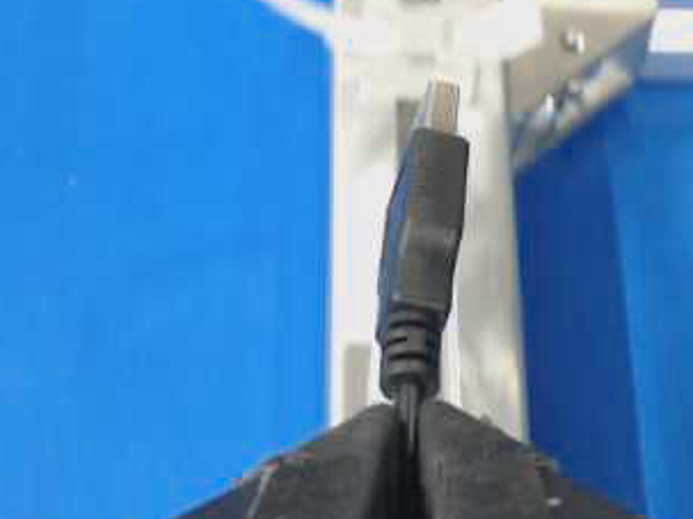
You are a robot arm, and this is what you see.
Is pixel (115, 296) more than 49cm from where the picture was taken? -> no
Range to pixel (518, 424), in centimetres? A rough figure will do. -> 21cm
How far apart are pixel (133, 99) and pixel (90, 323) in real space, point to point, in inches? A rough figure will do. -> 2in
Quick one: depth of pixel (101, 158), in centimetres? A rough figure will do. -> 27cm
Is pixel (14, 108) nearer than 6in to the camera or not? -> no
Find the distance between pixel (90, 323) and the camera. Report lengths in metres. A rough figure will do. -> 0.25m
